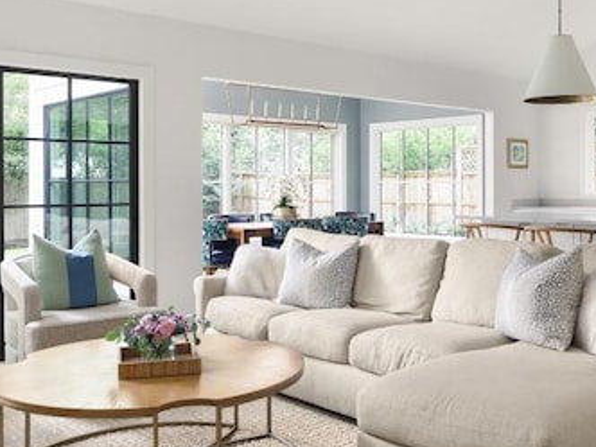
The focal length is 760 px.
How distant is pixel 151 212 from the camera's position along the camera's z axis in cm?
573

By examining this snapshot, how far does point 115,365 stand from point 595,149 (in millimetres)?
7003

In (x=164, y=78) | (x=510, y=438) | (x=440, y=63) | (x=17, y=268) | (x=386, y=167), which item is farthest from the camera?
(x=386, y=167)

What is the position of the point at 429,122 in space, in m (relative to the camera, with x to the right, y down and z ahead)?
(1.71, -1.30, 9.69)

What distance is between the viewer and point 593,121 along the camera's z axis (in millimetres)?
8547

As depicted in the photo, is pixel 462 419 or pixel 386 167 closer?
pixel 462 419

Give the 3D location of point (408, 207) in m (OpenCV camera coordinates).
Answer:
(1.48, -0.22, 10.09)

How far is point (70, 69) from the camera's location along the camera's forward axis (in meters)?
5.33

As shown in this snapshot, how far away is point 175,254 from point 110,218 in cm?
56

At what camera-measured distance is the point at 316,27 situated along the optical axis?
21.2 ft

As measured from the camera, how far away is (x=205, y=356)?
10.6 feet

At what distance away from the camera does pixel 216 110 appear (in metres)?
9.24

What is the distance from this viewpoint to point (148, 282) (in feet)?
15.7

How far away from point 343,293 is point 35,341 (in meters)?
1.66

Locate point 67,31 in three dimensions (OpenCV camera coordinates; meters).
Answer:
(-1.56, -1.31, 5.32)

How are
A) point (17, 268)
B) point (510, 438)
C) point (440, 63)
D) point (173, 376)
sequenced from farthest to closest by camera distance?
1. point (440, 63)
2. point (17, 268)
3. point (173, 376)
4. point (510, 438)

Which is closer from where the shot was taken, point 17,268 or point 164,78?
point 17,268

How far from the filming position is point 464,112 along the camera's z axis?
366 inches

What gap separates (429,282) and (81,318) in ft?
6.34

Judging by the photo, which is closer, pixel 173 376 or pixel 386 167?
pixel 173 376

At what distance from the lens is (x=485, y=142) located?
8.61m

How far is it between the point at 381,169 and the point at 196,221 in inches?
193

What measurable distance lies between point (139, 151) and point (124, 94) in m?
0.43
